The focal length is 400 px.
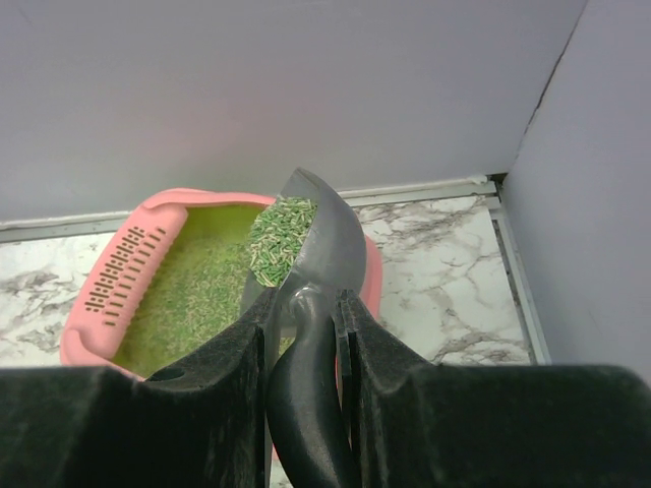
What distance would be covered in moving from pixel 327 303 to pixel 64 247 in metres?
0.647

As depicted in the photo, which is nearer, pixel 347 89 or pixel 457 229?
pixel 347 89

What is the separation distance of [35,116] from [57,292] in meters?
0.264

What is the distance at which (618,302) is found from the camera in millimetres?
382

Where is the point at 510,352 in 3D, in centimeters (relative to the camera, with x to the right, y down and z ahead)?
(22.9, 13.3, 49.9)

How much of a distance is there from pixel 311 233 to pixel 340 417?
0.274 feet

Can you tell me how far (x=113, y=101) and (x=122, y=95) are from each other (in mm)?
16

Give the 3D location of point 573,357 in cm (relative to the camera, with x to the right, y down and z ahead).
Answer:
(29.1, 13.2, 47.0)

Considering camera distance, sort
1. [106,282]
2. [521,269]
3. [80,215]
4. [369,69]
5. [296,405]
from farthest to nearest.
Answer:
1. [80,215]
2. [521,269]
3. [106,282]
4. [369,69]
5. [296,405]

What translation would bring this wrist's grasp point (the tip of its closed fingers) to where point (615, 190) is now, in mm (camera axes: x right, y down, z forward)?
(280, -70, 225)

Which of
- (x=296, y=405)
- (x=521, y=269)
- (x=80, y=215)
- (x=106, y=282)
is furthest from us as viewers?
(x=80, y=215)

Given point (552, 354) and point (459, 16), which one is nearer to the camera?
point (459, 16)

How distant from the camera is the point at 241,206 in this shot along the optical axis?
54.3 cm

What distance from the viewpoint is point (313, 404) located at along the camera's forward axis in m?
0.104

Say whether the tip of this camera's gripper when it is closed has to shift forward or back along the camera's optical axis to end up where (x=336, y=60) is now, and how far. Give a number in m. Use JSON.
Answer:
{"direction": "forward", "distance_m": 0.287}

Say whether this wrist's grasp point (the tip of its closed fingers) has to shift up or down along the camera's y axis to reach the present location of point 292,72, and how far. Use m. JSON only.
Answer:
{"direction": "up", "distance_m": 0.212}

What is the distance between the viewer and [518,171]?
59.1 centimetres

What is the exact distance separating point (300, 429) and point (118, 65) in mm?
460

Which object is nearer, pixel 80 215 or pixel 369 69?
pixel 369 69

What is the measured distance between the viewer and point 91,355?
0.441m

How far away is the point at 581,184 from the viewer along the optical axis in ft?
1.406

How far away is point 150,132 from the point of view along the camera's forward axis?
51.4 centimetres

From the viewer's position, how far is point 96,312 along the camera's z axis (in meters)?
0.483

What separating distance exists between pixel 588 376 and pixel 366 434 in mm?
42

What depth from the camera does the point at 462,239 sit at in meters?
0.575

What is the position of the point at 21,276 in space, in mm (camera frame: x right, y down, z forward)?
(-481, 47, 623)

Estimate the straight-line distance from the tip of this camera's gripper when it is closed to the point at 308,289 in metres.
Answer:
0.007
